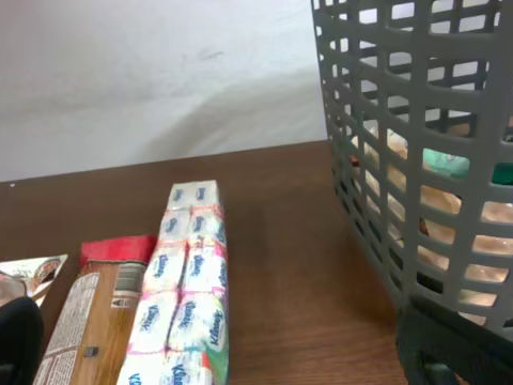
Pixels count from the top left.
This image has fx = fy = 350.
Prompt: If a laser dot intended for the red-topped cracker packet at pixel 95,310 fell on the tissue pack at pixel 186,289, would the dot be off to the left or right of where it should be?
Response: right

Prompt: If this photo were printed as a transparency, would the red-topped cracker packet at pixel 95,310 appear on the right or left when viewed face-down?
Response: right

